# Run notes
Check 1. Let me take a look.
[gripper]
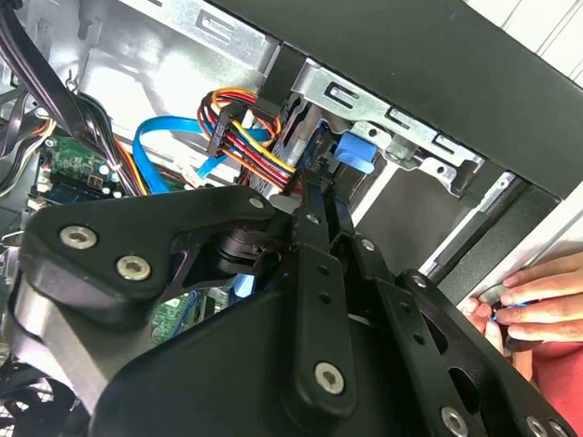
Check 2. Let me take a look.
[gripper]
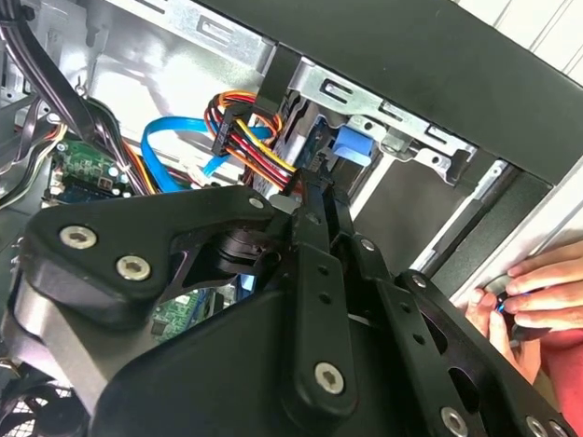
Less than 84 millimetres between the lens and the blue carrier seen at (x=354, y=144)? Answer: No.
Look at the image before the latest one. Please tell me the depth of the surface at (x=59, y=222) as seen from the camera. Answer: 69 millimetres.
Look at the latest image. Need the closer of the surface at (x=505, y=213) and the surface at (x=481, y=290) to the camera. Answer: The surface at (x=505, y=213).
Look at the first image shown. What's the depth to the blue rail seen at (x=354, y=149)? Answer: 152 millimetres.
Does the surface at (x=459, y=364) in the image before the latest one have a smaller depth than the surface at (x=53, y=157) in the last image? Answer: Yes.
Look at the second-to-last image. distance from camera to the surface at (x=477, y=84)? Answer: 126 millimetres.
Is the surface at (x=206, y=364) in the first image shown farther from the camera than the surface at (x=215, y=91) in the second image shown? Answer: No.
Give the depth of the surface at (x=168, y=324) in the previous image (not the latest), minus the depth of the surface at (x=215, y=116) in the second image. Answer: 229 millimetres.
